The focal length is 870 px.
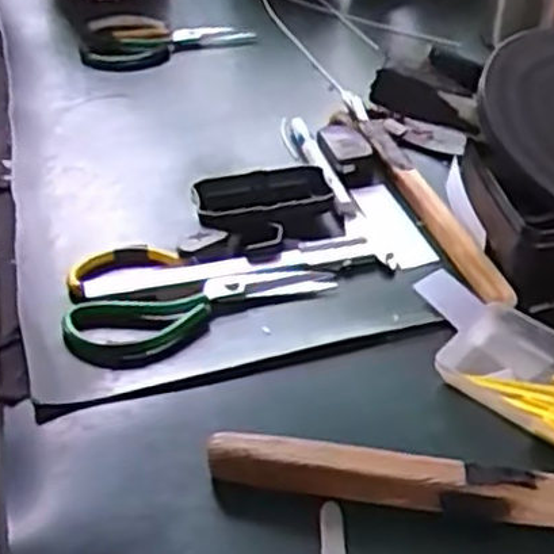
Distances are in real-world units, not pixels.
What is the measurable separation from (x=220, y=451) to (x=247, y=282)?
0.17m

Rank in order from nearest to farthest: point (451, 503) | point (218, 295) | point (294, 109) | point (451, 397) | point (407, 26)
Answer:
1. point (451, 503)
2. point (451, 397)
3. point (218, 295)
4. point (294, 109)
5. point (407, 26)

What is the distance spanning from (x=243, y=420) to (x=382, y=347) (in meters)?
0.11

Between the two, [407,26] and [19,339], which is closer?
[19,339]

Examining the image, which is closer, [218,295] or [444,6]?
[218,295]

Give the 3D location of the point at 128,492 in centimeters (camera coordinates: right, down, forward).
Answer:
(-8.9, 12.8, 53.0)

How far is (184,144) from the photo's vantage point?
814 mm

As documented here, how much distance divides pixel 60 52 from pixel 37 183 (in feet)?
0.86

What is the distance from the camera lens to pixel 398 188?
2.456ft

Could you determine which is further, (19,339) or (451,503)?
(19,339)

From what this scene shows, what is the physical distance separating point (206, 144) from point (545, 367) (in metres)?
0.38

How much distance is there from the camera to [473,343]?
1.994 ft

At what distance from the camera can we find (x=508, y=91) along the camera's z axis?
0.66 metres

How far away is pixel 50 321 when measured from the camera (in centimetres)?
62.4

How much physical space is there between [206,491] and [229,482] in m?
0.02

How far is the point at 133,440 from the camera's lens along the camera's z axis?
555mm

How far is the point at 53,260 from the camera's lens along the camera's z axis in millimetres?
676

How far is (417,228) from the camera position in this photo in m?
0.72

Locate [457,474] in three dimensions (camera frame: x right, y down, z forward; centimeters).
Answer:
(10.5, 11.5, 50.4)

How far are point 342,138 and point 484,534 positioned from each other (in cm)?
40.6

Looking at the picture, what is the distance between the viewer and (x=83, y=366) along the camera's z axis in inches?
23.53

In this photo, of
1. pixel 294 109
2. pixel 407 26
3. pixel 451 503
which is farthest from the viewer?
pixel 407 26

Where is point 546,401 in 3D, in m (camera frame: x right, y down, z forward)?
(0.176, 0.082, 0.564)
